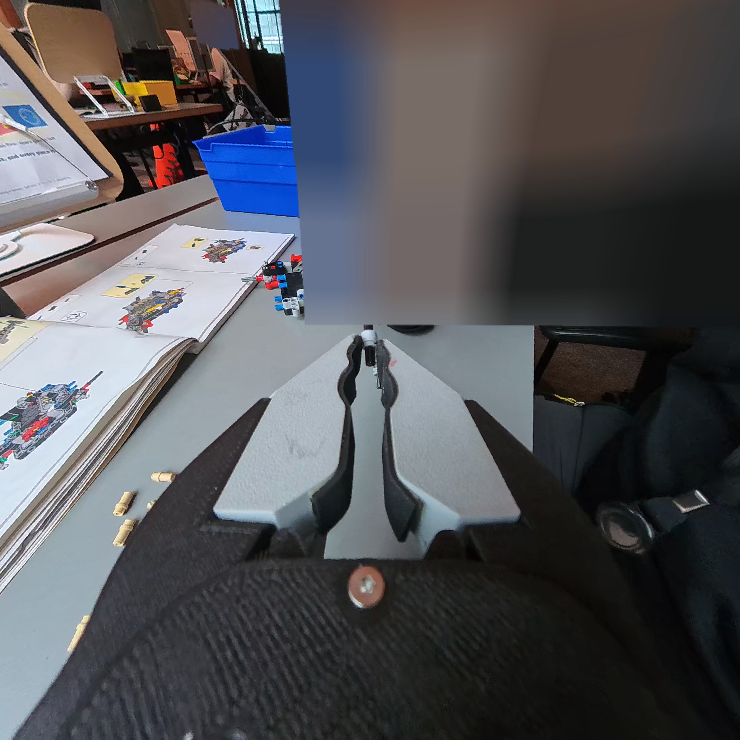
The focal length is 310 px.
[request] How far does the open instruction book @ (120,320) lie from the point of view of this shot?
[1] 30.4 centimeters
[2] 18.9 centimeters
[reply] 1
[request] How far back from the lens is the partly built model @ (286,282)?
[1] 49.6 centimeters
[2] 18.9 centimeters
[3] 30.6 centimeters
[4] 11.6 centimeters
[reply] 3
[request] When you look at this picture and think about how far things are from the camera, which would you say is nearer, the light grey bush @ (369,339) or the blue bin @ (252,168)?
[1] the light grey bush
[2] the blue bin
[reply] 1
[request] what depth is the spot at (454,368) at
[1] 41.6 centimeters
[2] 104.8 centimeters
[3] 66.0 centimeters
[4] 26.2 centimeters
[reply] 4
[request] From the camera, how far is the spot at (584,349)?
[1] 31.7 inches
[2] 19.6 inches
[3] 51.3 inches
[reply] 3
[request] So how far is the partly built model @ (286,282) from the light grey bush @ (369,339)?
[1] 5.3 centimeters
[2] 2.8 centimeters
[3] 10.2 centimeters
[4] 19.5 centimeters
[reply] 4
